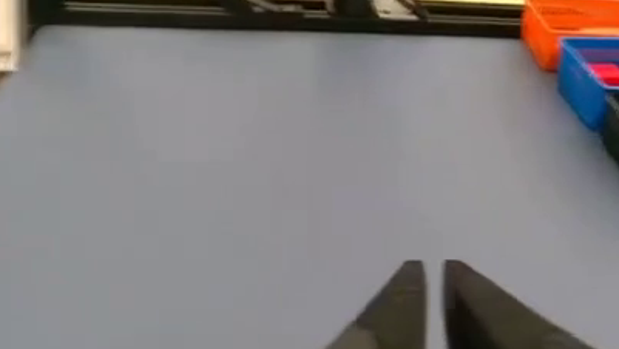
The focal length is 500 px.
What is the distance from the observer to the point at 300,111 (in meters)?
0.502

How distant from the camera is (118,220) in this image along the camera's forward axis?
1.277ft

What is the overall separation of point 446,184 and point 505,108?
0.153 meters

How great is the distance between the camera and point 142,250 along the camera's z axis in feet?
1.202

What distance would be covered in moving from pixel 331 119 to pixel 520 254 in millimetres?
222

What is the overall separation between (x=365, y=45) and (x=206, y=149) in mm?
262

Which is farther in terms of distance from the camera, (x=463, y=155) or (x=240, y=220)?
(x=463, y=155)

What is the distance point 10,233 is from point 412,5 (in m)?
0.506

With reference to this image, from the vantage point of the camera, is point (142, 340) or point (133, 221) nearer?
point (142, 340)

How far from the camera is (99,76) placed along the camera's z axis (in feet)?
1.792

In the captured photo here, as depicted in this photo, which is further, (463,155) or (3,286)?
(463,155)

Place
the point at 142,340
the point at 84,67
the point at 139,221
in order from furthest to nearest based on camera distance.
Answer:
the point at 84,67 → the point at 139,221 → the point at 142,340

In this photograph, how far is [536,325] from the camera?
68mm

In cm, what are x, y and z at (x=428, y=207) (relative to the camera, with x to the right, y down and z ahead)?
(9.7, 2.7, 39.7)

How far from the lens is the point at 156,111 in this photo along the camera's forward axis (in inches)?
19.63

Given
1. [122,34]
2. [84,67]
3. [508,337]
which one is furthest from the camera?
[122,34]

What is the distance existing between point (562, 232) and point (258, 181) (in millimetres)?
251

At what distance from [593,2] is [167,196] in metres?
0.576

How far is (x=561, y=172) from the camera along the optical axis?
43.1 centimetres

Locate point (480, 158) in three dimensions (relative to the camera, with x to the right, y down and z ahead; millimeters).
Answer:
(159, -15, 447)

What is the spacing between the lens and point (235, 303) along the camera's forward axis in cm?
33.1

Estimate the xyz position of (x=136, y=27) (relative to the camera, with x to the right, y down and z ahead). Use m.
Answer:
(-0.202, -0.174, 0.635)

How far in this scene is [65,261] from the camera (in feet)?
1.177
